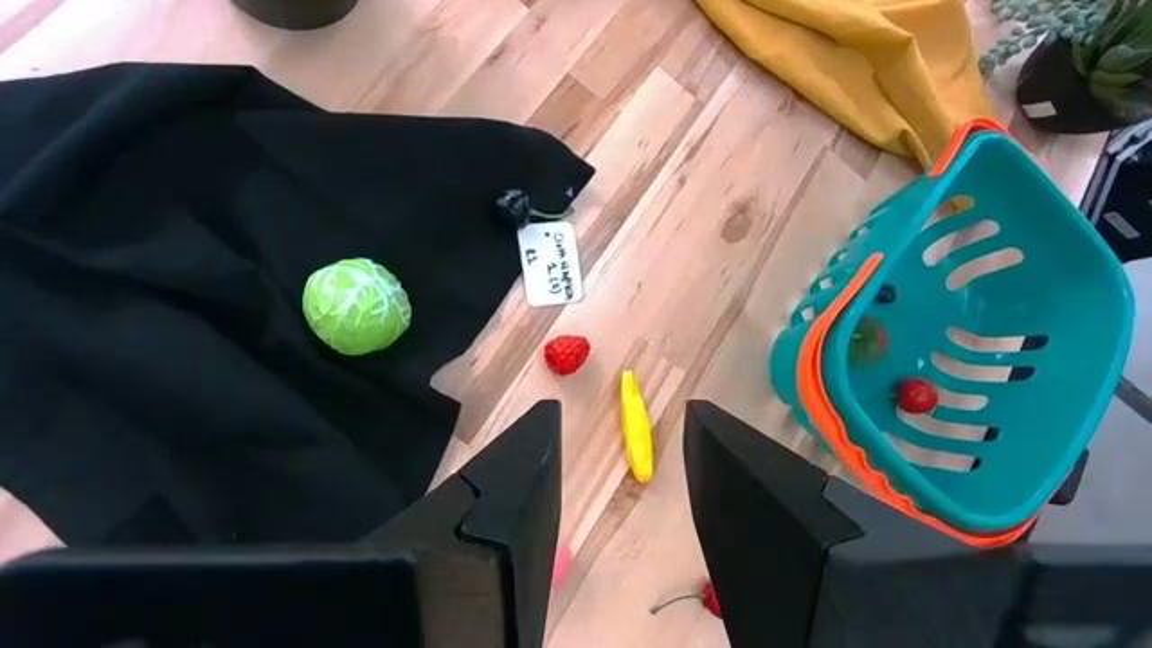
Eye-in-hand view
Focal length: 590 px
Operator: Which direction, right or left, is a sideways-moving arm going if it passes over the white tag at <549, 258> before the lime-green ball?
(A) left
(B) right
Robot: A
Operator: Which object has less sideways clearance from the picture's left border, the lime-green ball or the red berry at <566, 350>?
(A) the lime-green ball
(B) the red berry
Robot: A
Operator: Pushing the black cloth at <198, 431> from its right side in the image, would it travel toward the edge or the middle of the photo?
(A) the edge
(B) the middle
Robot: A
